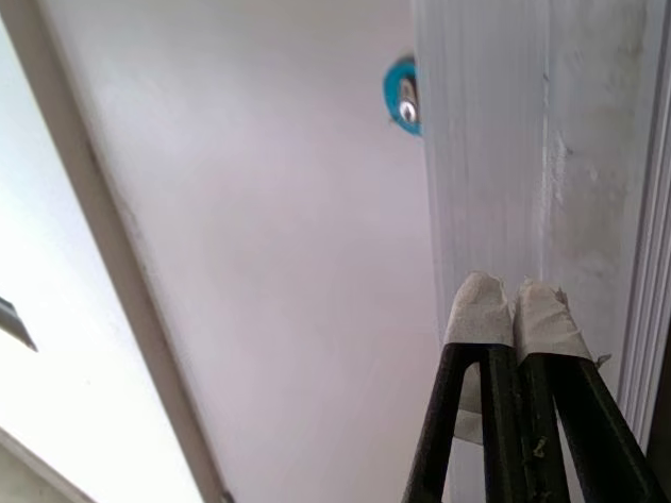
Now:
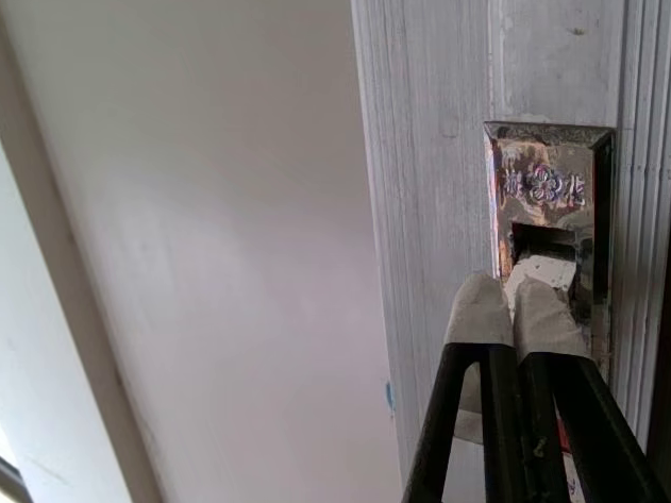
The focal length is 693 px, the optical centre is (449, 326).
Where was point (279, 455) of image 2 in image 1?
[265, 210]
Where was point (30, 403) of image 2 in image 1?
[4, 199]
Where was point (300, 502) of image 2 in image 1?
[290, 264]
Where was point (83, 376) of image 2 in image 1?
[52, 148]
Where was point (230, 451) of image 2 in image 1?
[213, 217]
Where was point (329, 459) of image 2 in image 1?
[318, 203]
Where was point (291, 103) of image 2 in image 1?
out of view
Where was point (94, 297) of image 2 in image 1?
[55, 50]
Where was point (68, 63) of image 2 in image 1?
out of view
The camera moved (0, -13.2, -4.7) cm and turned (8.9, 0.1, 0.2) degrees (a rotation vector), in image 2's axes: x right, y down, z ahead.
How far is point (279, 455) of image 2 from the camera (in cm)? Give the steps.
Match in image 1: (265, 210)
Lens distortion: small
Without the rotation = (265, 210) rotated by (-8.9, -0.1, -0.2) degrees = (266, 319)
Disparity in y = 319 - 455 = -136 px
Pixels from centre = 319 - 326 = -7 px
Depth = (focal length × move down - pixels from centre × move ahead) / disparity = (693 × (-13.2) - (-7) × (-4.7)) / (-136) = (-9147.6 - 32.9) / (-136) = -9180.5 / (-136) = 67.5 cm
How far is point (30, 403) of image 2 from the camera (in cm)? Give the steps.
Match in image 1: (4, 199)
Lens distortion: small
Without the rotation = (4, 199) rotated by (-8.9, -0.1, -0.2) degrees = (9, 309)
Disparity in y = 309 - 403 = -94 px
Pixels from centre = 309 - 326 = -17 px
Depth = (focal length × move down - pixels from centre × move ahead) / disparity = (693 × (-13.2) - (-17) × (-4.7)) / (-94) = (-9147.6 - 79.9) / (-94) = -9227.5 / (-94) = 98.2 cm
